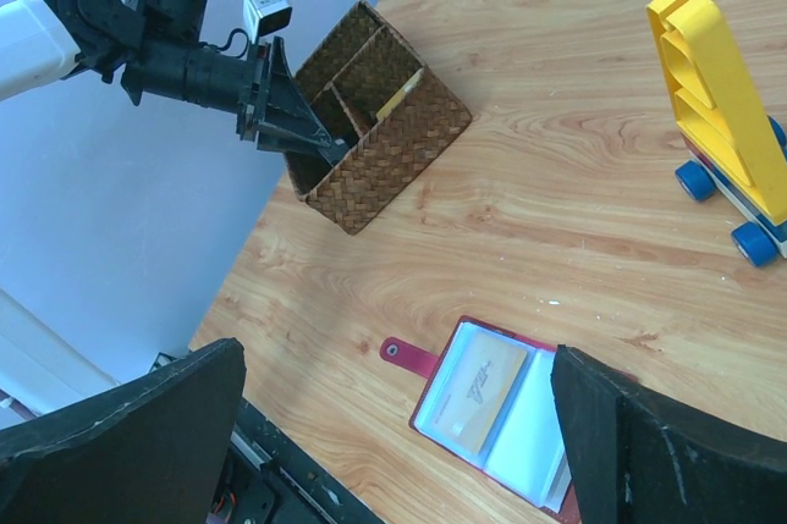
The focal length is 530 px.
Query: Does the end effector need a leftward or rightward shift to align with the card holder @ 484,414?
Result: It's right for the card holder @ 484,414.
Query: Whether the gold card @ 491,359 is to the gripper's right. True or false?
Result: True
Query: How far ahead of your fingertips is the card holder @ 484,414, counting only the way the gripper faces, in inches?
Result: 3.8 in.
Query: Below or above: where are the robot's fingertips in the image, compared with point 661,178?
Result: The robot's fingertips appear below point 661,178 in the image.
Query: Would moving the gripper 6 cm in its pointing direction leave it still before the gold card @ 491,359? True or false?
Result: True
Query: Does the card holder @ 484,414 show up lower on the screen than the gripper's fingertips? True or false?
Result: True.
